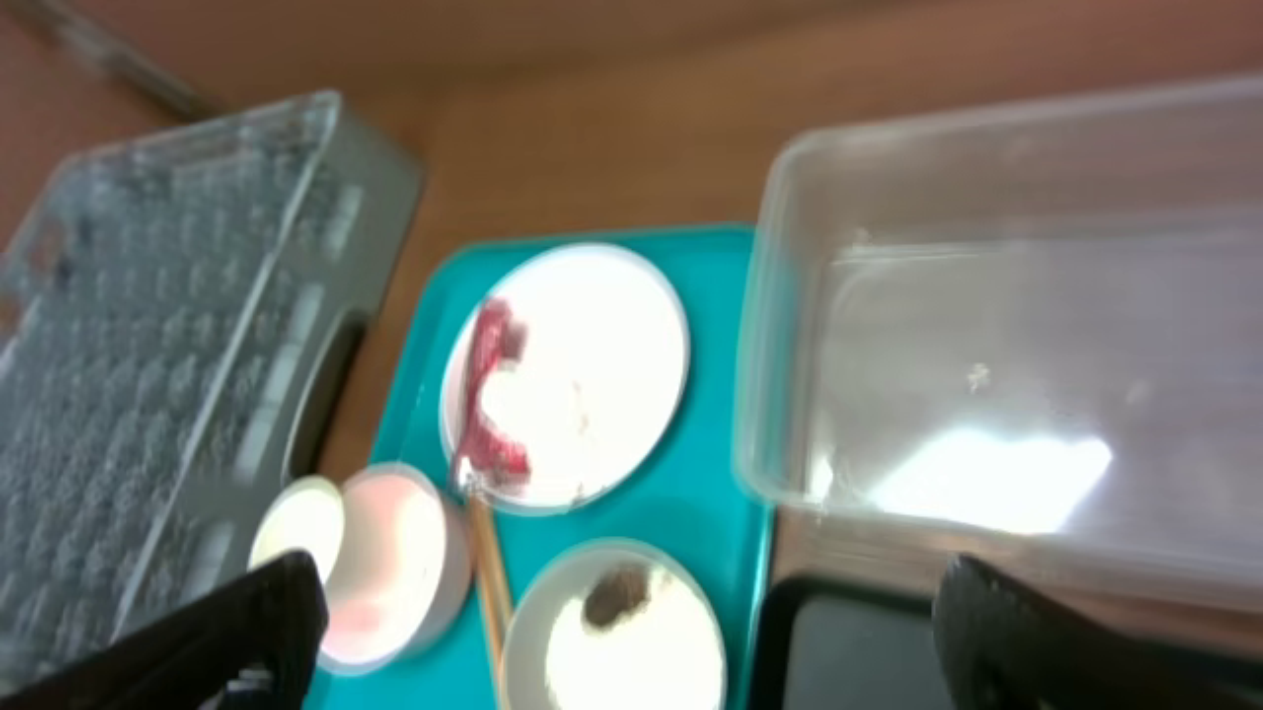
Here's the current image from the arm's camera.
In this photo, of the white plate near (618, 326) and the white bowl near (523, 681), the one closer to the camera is the white bowl.
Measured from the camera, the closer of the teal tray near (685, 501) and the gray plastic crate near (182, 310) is the teal tray.
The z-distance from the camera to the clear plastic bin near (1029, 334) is 334mm.
